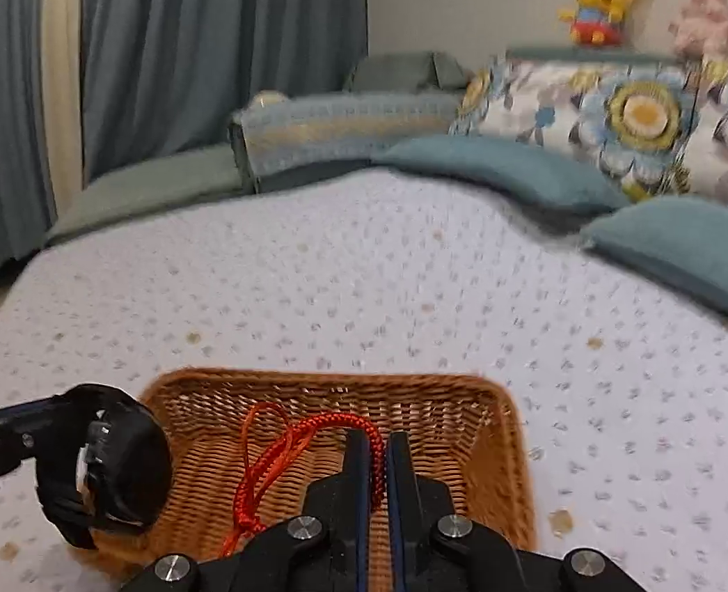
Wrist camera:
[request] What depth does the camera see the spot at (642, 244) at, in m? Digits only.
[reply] 0.536
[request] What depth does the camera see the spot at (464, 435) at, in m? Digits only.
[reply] 0.301
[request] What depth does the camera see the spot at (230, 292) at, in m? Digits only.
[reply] 0.591
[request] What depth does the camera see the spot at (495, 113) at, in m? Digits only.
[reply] 1.016
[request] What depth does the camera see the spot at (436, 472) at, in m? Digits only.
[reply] 0.291
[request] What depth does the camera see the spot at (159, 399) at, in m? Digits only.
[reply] 0.319
